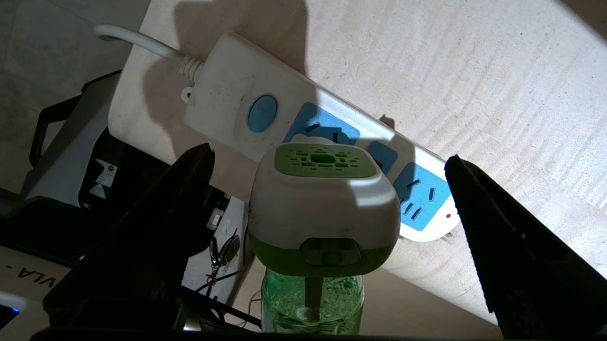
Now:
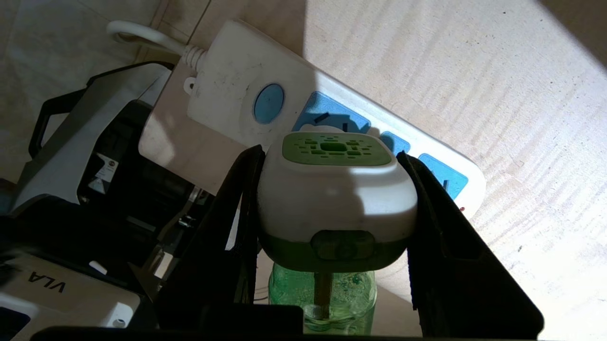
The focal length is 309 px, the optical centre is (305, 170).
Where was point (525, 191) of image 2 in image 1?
[505, 151]
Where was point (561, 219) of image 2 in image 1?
[546, 180]
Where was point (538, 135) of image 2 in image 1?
[512, 90]
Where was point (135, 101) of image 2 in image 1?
hidden
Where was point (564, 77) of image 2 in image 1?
[534, 28]
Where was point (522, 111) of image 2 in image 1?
[493, 66]
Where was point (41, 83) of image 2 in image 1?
[39, 94]
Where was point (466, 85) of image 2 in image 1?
[432, 42]
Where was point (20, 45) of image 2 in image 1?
[17, 58]
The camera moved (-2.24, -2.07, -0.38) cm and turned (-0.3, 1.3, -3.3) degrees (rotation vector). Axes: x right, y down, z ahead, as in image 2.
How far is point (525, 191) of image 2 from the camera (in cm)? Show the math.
Same point in image 1: (505, 151)
Lens distortion: small
Corrected for the turn = (505, 151) rotated by (0.3, -1.3, 3.3) degrees = (496, 161)
Shift in y = 161 - 191 = -30 px
Pixels from centre = 161 - 170 = -9 px
Depth = (focal length · move down - pixels from centre · move ahead) / shift = (309 · (-2.07) - (-9) · (-0.38)) / (-30) = (-639.63 - 3.42) / (-30) = -643.05 / (-30) = 21.4 cm
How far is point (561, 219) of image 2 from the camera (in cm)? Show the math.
Same point in image 1: (546, 180)
Lens distortion: small
Corrected for the turn = (546, 180) rotated by (0.3, -1.3, 3.3) degrees = (534, 192)
Shift in x = 534 - 561 = -27 px
Pixels from centre = 534 - 305 = 229 px
Depth = (focal length · move right - pixels from centre · move ahead) / shift = (309 · (-2.24) - 229 · (-0.38)) / (-27) = (-692.16 - (-87.02)) / (-27) = -605.14 / (-27) = 22.4 cm
